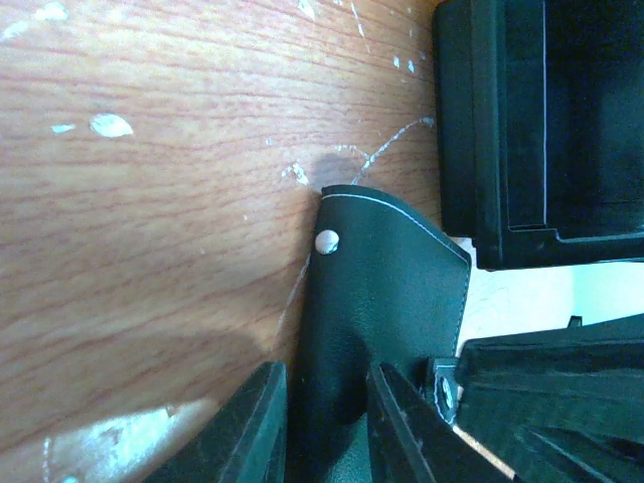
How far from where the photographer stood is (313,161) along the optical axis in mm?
97

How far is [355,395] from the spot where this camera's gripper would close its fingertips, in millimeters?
8

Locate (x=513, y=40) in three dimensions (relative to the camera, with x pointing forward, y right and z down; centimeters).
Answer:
(13.5, 6.7, -7.0)

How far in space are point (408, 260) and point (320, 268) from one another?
0.100ft

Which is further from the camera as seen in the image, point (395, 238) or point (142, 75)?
point (395, 238)

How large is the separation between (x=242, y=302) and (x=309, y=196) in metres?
0.03

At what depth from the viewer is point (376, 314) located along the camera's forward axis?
0.10 m

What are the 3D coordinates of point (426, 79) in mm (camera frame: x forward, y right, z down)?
(146, 40, -61)

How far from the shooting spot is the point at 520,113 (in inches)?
5.38

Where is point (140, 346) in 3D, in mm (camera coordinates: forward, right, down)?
(64, -29, 17)

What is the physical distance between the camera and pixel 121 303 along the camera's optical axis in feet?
0.20

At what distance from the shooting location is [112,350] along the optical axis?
60 mm

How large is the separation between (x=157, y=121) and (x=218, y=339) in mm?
42

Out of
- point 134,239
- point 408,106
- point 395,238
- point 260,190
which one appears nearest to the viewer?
point 134,239

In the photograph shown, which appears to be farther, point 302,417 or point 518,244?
point 518,244

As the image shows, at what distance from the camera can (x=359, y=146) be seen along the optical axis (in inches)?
4.43

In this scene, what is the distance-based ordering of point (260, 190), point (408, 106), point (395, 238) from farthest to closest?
point (408, 106) → point (395, 238) → point (260, 190)

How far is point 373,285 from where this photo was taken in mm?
99

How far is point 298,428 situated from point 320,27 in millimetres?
95

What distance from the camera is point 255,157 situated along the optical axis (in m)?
0.08

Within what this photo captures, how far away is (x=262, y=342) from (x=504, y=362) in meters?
0.07

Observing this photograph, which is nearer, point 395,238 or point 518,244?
point 395,238

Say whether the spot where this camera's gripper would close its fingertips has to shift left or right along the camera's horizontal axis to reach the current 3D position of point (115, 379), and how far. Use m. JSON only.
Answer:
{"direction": "left", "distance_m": 0.033}

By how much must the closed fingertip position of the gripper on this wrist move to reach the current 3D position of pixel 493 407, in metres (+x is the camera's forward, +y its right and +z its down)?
(0.001, 0.042, 0.006)

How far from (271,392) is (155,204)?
4.1 cm

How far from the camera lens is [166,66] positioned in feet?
0.22

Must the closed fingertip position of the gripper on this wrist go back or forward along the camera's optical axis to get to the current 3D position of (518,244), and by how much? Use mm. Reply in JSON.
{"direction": "forward", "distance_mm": 46}
